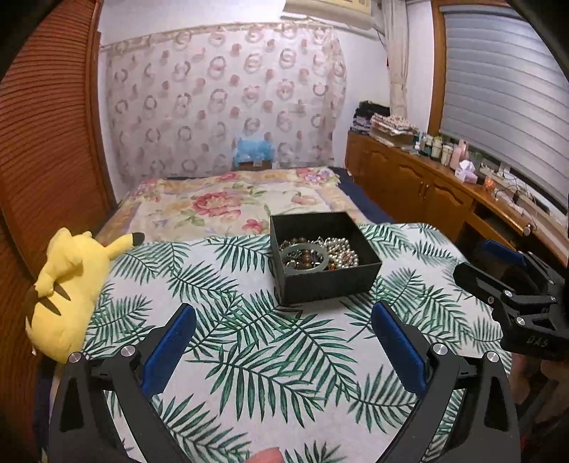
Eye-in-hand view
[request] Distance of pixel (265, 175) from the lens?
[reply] I'd say 138 centimeters.
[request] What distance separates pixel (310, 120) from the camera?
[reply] Depth: 187 centimeters.
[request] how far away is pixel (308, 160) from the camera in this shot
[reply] It's roughly 210 centimeters from the lens.
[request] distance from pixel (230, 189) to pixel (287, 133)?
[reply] 107 centimeters
